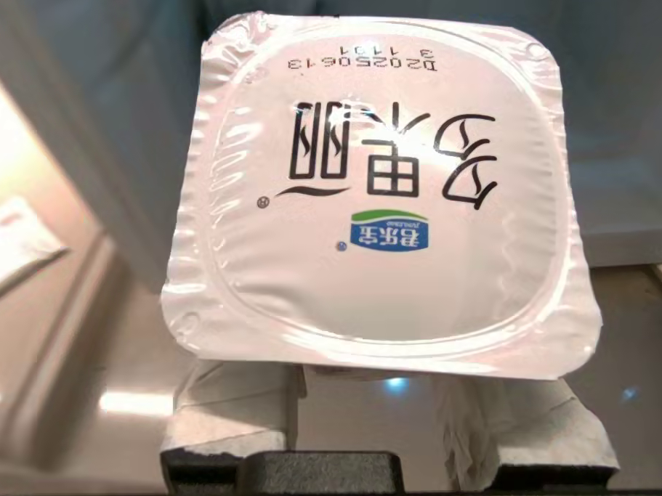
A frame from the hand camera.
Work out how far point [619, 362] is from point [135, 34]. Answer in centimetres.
34.4
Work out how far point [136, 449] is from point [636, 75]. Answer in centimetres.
39.4
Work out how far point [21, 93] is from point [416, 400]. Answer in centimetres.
27.0
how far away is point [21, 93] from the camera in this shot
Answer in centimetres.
21.7
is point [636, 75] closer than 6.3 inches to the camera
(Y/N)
N
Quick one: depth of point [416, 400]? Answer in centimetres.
29.4
